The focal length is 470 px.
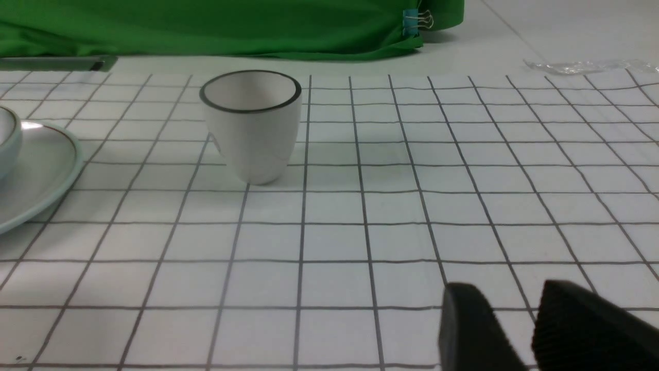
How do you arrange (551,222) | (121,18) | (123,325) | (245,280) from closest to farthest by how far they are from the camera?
(123,325), (245,280), (551,222), (121,18)

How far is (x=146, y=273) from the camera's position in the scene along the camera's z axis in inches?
12.10

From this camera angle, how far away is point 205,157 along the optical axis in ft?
1.38

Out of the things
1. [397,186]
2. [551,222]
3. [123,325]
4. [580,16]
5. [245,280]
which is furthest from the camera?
[580,16]

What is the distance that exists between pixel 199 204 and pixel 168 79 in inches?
9.85

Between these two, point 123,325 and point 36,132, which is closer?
point 123,325

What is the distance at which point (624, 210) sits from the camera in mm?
366

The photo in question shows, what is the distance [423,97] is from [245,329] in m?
0.35

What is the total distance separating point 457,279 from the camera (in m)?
0.31

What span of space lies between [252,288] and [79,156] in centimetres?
20.2

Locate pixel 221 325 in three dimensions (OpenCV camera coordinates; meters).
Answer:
(-0.069, 0.078, 0.275)

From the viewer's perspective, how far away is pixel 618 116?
492mm

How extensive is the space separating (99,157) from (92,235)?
0.11 metres

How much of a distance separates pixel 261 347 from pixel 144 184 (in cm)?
19.3

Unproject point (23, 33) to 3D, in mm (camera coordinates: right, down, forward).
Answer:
(-394, -200, 582)

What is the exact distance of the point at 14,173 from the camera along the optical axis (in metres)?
0.38

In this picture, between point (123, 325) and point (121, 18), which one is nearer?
point (123, 325)

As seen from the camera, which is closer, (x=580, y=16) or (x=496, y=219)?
(x=496, y=219)

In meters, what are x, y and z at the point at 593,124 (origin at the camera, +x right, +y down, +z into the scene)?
(0.258, -0.070, 0.475)

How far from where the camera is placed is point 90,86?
529 mm

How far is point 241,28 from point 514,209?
0.41 m

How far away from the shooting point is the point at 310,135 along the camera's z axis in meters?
0.45

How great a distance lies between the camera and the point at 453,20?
66.5 centimetres
